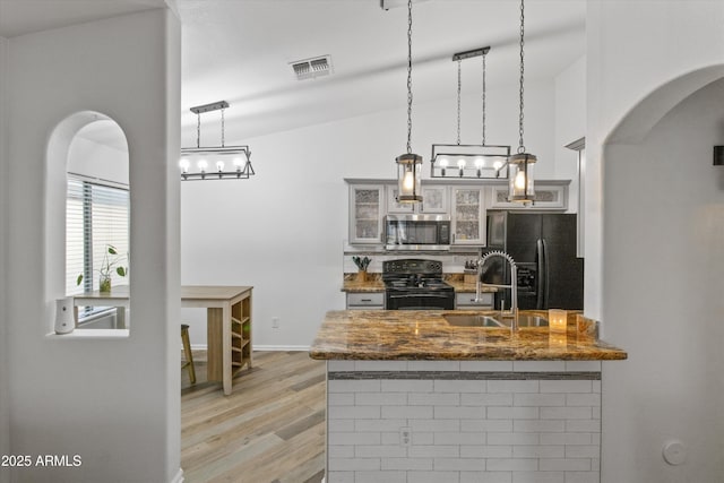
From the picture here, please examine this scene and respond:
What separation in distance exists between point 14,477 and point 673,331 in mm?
3624

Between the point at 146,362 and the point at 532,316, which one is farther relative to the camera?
the point at 532,316

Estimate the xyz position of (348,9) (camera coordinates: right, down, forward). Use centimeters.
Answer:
(-8, -138, 232)

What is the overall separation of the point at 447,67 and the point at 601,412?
3.22m

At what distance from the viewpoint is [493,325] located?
2.58 metres

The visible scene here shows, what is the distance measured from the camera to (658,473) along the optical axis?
6.80 feet

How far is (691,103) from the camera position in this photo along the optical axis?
81.4 inches

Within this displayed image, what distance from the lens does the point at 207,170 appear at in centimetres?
344

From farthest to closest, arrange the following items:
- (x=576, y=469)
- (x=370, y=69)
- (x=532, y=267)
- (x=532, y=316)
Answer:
(x=532, y=267) → (x=370, y=69) → (x=532, y=316) → (x=576, y=469)

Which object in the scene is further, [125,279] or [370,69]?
[125,279]

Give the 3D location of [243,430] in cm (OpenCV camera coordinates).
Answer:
(-87, 138, 286)

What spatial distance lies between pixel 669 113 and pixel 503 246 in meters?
2.23

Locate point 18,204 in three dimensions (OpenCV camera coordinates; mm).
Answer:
(-1842, -200, 2094)

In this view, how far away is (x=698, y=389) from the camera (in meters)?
2.07

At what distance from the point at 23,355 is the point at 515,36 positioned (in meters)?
4.16

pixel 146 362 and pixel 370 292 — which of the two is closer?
pixel 146 362

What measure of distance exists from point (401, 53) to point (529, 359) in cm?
254

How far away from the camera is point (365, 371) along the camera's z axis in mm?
1966

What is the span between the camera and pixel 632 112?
1.92m

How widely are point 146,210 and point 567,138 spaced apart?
4.55 meters

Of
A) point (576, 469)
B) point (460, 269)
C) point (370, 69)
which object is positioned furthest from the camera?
point (460, 269)

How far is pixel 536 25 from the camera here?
3.26 m

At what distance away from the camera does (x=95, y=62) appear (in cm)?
204
